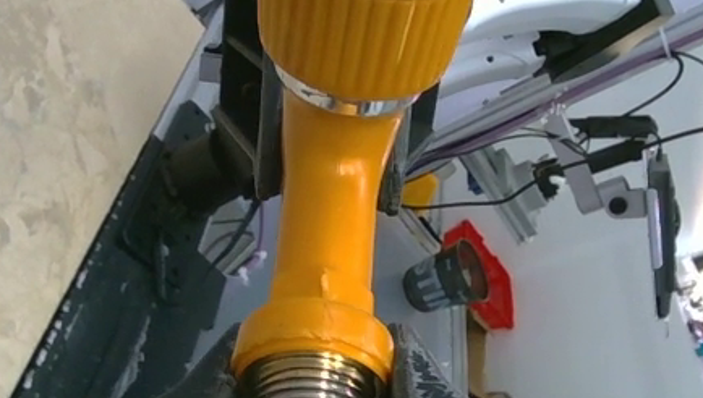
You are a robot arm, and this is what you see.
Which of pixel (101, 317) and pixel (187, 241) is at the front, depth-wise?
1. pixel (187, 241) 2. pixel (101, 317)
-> 2
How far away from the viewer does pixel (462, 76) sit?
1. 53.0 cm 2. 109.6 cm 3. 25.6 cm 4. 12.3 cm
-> 1
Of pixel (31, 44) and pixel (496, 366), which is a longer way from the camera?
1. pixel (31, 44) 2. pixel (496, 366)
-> 2
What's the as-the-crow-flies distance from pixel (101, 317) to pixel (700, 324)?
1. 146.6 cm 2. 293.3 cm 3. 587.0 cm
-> 2
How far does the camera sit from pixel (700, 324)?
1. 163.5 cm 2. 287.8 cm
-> 2
